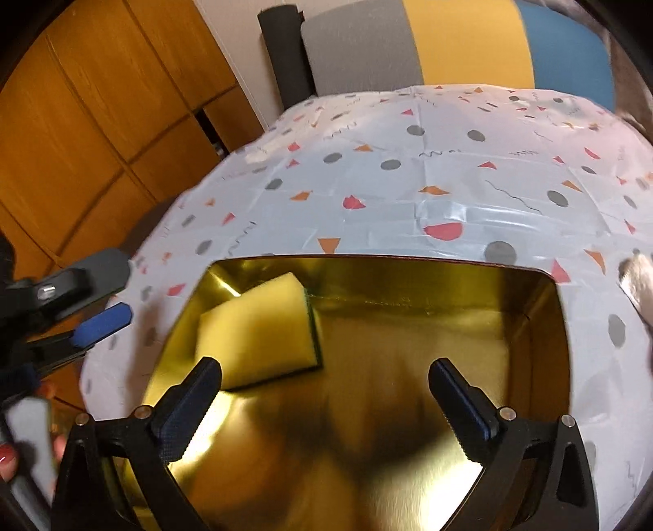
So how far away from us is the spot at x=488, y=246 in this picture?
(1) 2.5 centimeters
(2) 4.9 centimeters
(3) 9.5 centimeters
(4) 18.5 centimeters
(4)
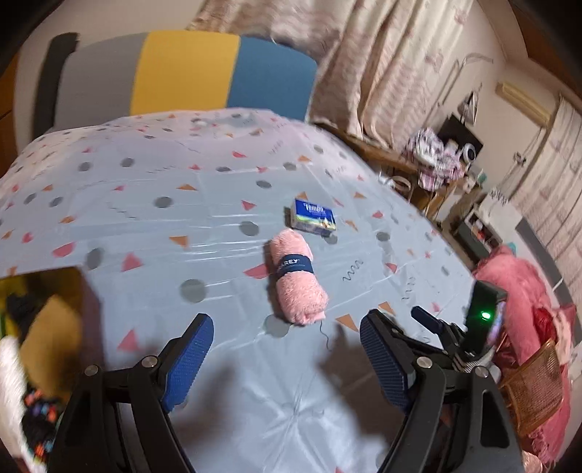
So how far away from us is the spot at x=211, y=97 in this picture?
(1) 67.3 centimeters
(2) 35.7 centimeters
(1)
